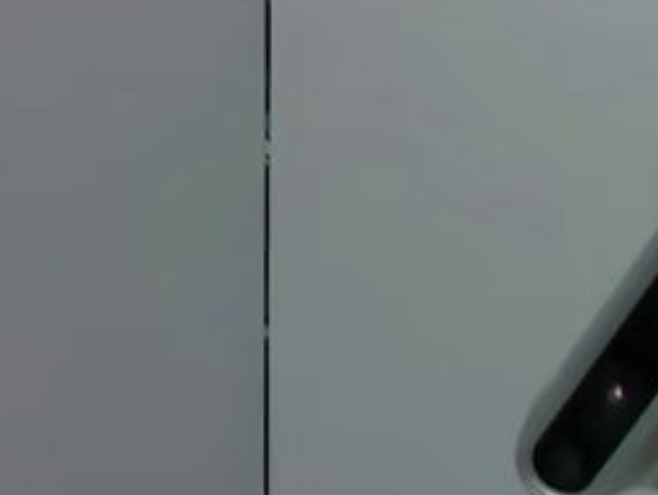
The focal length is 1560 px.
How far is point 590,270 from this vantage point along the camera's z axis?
0.818 meters

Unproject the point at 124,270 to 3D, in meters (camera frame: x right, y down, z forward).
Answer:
(-0.102, 0.011, 0.783)

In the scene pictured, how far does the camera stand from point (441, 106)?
86.6 centimetres

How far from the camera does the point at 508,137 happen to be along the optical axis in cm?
84.9

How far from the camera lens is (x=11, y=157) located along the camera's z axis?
2.365 feet

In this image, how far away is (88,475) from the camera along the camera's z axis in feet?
2.435

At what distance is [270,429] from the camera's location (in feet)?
2.852

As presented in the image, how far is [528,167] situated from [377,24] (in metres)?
0.127

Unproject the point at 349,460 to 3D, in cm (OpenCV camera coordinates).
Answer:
(1.1, 11.6, 85.1)

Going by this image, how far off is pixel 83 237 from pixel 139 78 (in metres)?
0.101

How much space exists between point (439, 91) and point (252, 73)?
113 millimetres

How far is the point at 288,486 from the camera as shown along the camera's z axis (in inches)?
33.85

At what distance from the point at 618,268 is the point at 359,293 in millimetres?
145

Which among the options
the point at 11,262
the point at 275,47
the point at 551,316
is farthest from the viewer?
the point at 275,47

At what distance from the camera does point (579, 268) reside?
821mm

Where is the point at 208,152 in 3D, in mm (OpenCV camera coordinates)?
(-66, -52, 861)

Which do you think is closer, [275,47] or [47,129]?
[47,129]

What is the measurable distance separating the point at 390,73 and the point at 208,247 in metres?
0.144

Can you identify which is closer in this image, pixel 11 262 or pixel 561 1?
pixel 11 262

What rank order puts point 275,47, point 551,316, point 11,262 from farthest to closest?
1. point 275,47
2. point 551,316
3. point 11,262

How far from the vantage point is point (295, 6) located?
910 millimetres

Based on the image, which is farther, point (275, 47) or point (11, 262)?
point (275, 47)

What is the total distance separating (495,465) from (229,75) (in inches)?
10.45
